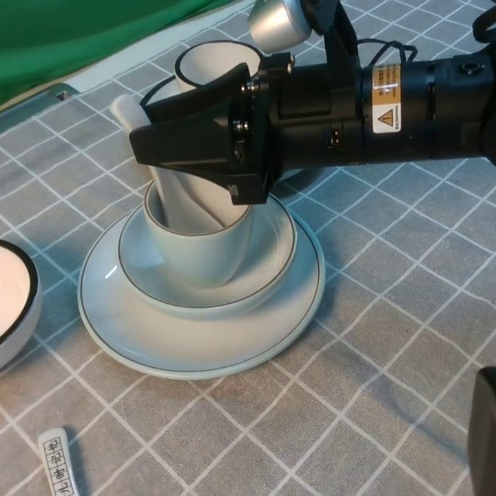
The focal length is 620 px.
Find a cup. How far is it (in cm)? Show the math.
Position in the image: (202, 255)
Edges: (149, 231), (246, 251)
Size in pixels = sqrt((246 - 149)**2 + (251 - 231)**2) = 99 px
Actual size ~ 6.8 cm
Distance from the camera = focal length * actual size / size in pixels = 620 * 6.8 / 99 = 42.6 cm
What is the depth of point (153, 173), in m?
0.41
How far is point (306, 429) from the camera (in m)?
0.40
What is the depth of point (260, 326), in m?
0.44
